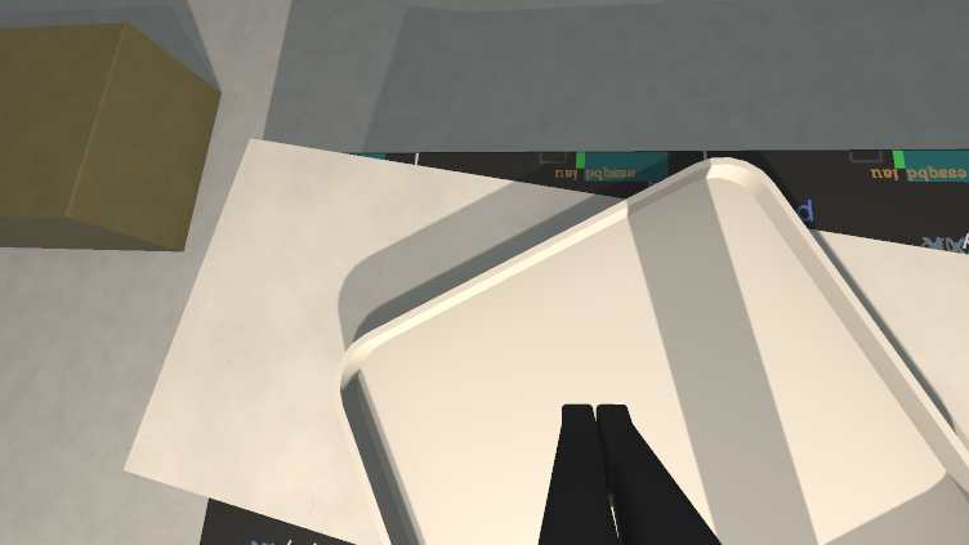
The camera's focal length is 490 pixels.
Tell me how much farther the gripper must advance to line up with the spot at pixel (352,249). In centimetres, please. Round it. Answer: 26 centimetres.
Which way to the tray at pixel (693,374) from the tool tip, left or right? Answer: Right.
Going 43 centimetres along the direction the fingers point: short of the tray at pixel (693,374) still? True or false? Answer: False.
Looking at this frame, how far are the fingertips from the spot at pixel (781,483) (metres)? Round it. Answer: 0.25 metres.
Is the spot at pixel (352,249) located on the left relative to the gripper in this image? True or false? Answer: True.
